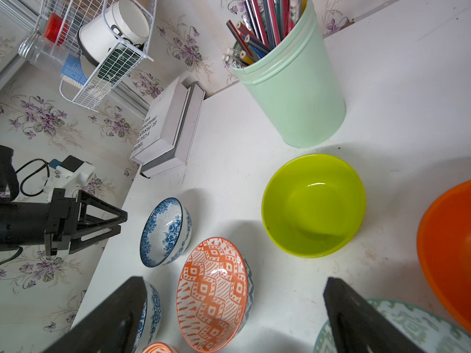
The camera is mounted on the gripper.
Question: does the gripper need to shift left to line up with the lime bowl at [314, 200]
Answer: No.

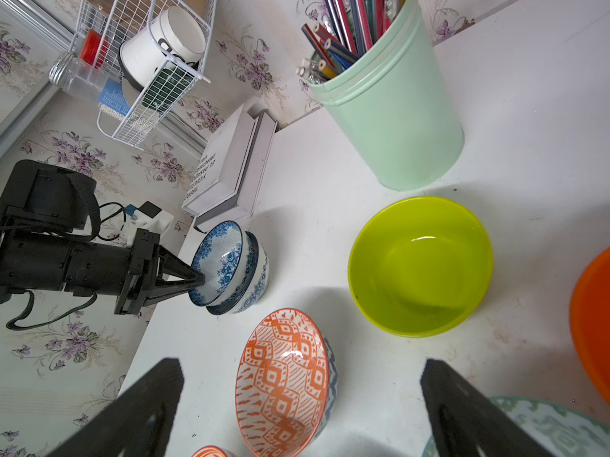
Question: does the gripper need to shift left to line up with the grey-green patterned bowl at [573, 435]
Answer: No.

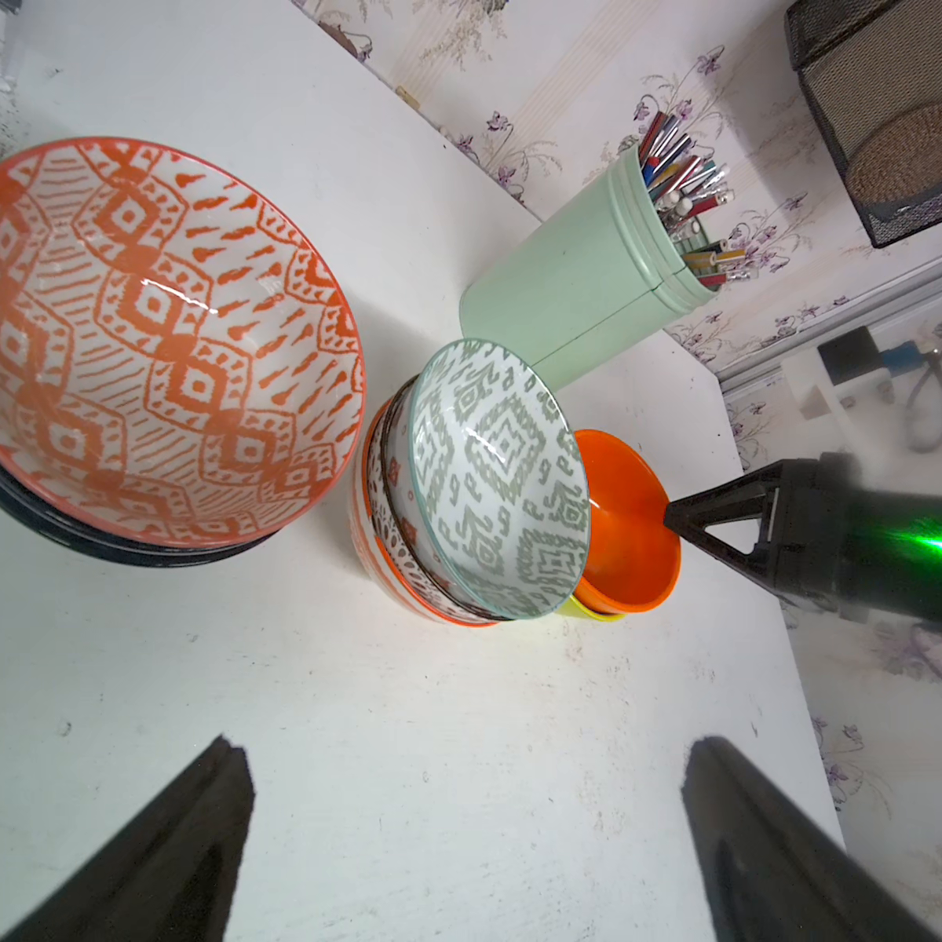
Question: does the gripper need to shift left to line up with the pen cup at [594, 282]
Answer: No.

